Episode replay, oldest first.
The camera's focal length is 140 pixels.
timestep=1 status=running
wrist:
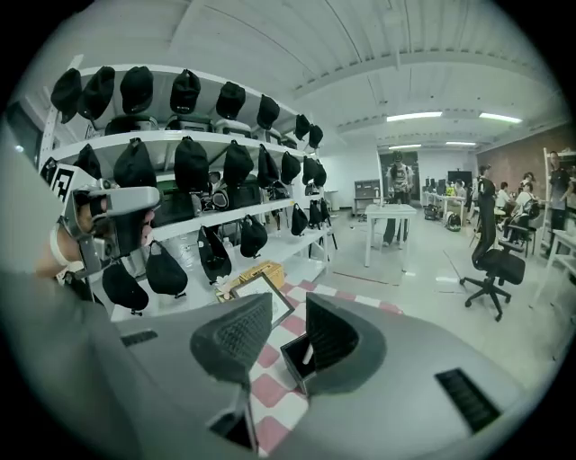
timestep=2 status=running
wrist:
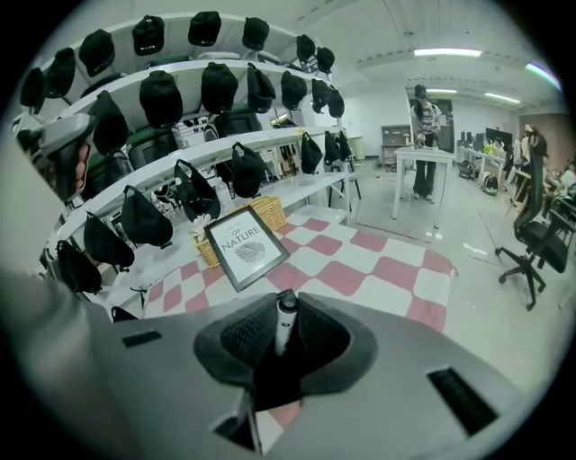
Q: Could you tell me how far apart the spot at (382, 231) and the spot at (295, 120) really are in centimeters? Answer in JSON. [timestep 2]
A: {"estimate_cm": 152.3}
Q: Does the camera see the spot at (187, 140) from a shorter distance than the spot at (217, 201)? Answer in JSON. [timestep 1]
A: {"estimate": true}
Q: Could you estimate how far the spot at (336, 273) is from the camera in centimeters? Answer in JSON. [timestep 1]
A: {"estimate_cm": 166.4}
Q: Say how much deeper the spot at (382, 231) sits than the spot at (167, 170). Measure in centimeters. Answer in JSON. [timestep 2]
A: {"estimate_cm": 85.2}
